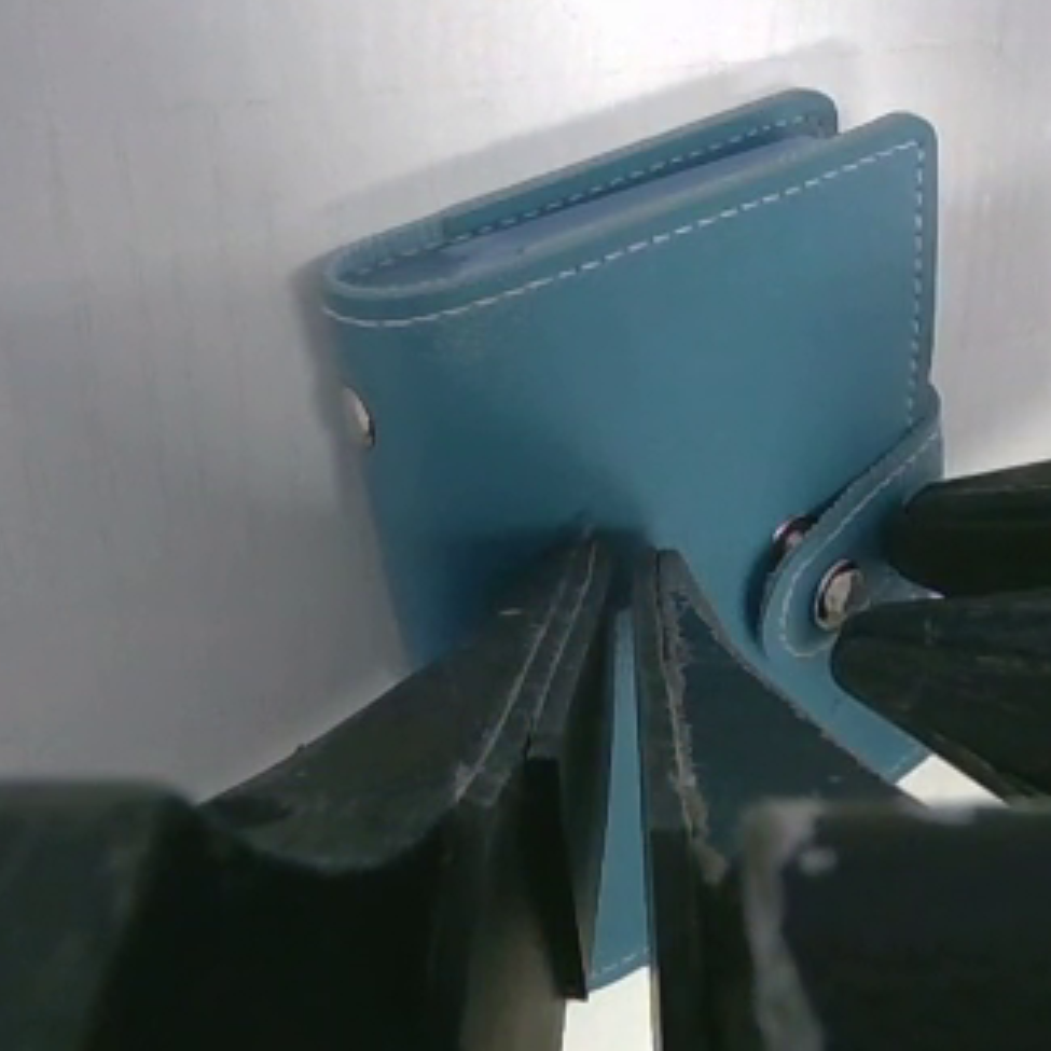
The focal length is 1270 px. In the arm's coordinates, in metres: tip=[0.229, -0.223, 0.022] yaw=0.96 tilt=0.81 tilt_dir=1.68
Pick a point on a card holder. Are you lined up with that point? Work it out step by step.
Card holder: at (664, 344)
Spot straight below the gripper: (528, 514)
Error right in the picture ≈ 0.010 m
Error up in the picture ≈ 0.024 m
Picture right, in the arm's axes = (cos(yaw), sin(yaw)) = (cos(0.96), sin(0.96)) = (0.574, 0.819)
Picture up, in the arm's axes = (-sin(yaw), cos(yaw)) = (-0.819, 0.574)
Move = error right × picture right + error up × picture up = 0.010 × (0.574, 0.819) + 0.024 × (-0.819, 0.574) = (-0.014, 0.022) m
Goal = tip + move = (0.229, -0.223) + (-0.014, 0.022) = (0.215, -0.201) m
Length of the move = √((-0.014)² + 0.022²) = 0.026 m
Lined up (within 0.02 m)? 0.026 ≥ 0.02, so no
